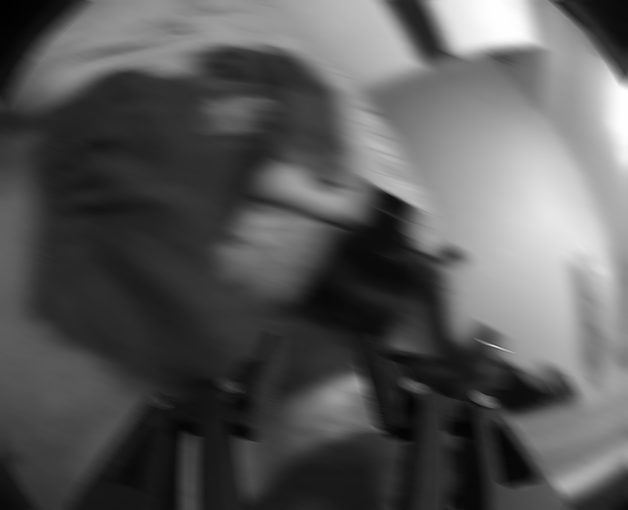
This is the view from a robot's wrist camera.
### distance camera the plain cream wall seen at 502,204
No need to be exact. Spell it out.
one hundred twenty-nine centimetres

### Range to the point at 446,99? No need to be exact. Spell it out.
one hundred forty-nine centimetres

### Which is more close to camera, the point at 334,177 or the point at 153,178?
the point at 153,178

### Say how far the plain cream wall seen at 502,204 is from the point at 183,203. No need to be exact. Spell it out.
one hundred eighty-four centimetres

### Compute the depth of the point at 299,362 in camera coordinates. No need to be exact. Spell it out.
thirty-four centimetres

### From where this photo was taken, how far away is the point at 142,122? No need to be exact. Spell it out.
seventeen centimetres

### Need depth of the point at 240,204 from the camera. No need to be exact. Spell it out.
thirty-one centimetres

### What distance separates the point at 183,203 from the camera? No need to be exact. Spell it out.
twenty-four centimetres

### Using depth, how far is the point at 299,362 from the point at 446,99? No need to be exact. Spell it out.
two hundred thirty-five centimetres

